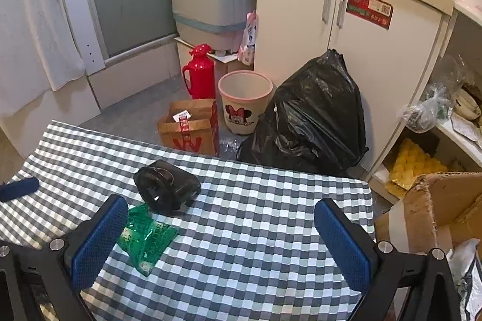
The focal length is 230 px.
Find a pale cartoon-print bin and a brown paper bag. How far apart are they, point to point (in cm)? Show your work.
Pale cartoon-print bin: pixel (246, 103), depth ≈ 89.7 cm
Brown paper bag: pixel (191, 125), depth ≈ 76.9 cm
Gap in the image plane ≈ 22.1 cm
Depth gap = 89.7 − 76.9 = 12.8 cm
Distance = √(gap in the image plane² + depth gap²) = √(22.1² + 12.8²) = 25.5 cm
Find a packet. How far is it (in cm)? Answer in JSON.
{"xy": [146, 239], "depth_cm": 21.0}
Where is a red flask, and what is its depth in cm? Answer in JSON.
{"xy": [200, 73], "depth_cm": 97.6}
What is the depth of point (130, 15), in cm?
105.3
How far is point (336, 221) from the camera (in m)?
0.085
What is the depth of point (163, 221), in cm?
24.8
